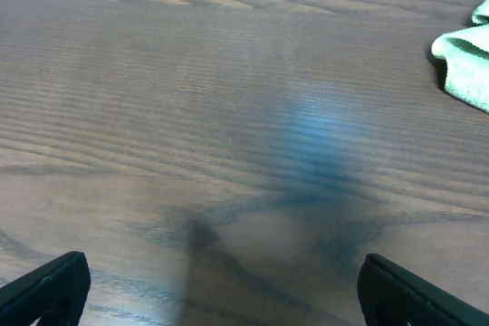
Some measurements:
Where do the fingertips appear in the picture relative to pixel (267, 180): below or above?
The fingertips appear below pixel (267, 180) in the picture.
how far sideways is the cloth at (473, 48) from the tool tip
Just about 19.3 cm to the right.
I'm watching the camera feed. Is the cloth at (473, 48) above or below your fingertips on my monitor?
In the photo, the cloth at (473, 48) is above the fingertips.
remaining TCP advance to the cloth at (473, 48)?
16.8 cm more.
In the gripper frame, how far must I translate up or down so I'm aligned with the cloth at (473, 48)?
Around 5.3 cm up, I think.
